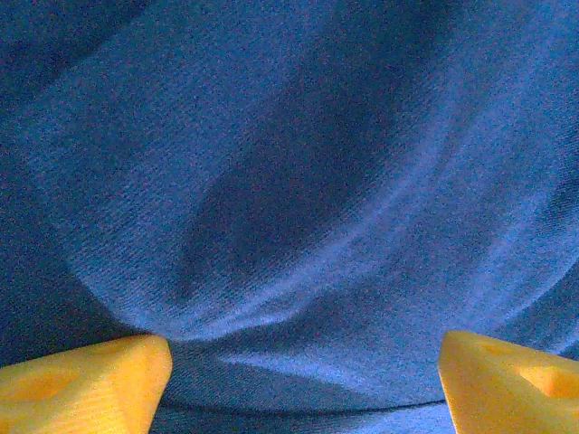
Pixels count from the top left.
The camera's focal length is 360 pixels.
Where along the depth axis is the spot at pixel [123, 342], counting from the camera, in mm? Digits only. 82
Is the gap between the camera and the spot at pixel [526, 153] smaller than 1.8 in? No
